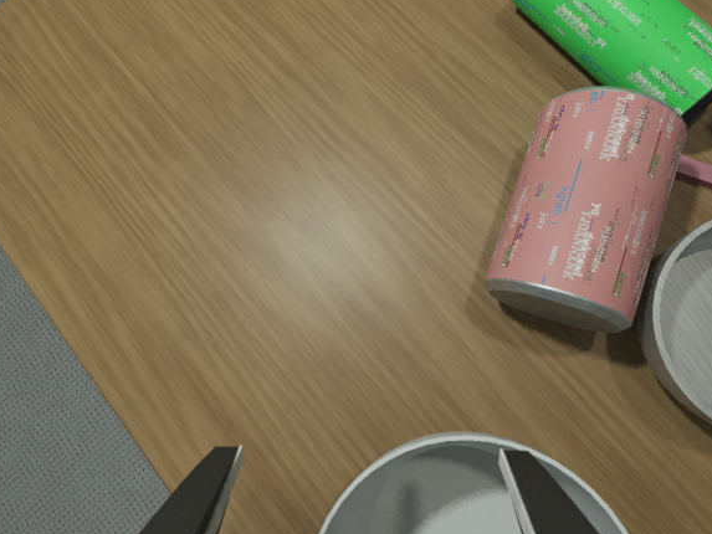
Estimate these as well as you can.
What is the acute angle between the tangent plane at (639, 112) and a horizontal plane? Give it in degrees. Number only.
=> 6
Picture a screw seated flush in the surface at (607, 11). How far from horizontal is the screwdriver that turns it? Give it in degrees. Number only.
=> 57
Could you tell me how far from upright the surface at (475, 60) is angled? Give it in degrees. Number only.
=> 90
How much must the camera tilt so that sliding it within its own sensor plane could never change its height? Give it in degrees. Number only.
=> 13
